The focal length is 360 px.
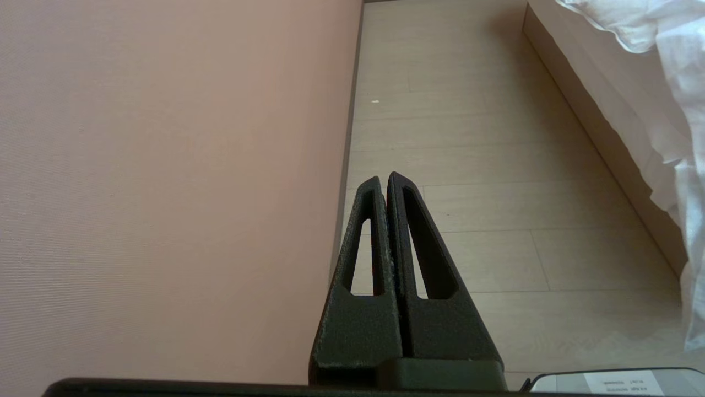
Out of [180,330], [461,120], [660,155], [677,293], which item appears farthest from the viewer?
[461,120]

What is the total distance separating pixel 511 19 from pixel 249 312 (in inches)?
80.96

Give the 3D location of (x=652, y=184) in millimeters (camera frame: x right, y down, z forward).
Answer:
(557, -36, 669)

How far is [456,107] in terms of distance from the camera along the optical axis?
4.853 ft

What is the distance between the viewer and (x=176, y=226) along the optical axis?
32.9cm

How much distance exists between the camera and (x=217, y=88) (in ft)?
1.357

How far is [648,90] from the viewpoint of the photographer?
2.079ft

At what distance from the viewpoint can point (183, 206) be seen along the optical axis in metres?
0.339

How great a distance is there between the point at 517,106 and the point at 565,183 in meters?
0.429

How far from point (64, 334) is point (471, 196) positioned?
3.626 ft

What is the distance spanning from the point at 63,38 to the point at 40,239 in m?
0.125

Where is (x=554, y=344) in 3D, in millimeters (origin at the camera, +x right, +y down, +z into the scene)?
(468, 333, 840)

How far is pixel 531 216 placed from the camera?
3.528ft

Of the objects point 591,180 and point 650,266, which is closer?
point 650,266

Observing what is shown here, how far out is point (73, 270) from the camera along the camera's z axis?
22.2 cm

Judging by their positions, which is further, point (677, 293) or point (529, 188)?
point (529, 188)

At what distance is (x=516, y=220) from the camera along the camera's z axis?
42.30 inches

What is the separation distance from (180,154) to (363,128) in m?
1.189

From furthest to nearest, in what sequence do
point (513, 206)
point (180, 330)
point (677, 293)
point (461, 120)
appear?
point (461, 120) > point (513, 206) > point (677, 293) > point (180, 330)

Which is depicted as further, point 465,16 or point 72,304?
point 465,16

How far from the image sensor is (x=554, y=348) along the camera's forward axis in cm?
83.4

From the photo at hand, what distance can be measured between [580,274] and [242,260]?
2.899 feet

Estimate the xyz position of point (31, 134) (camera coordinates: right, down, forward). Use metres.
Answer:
(-0.184, -0.039, 0.200)
